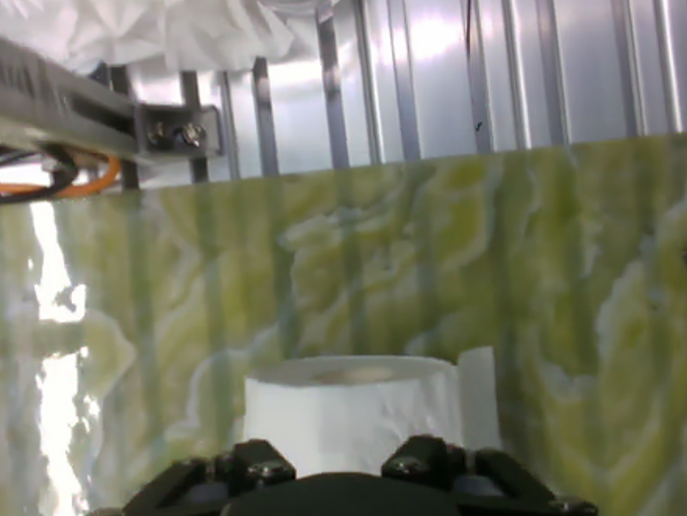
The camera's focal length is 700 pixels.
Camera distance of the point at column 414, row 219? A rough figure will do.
384 mm

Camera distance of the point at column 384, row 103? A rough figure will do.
386 mm

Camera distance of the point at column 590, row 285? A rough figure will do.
377 mm

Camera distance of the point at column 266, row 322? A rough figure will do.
390 mm

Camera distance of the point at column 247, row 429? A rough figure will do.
317 mm

